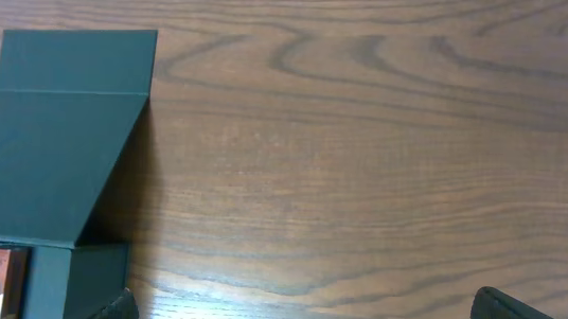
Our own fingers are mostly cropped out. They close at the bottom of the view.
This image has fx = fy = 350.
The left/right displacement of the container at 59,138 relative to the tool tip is ten inches left.
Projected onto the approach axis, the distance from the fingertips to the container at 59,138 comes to eleven inches.
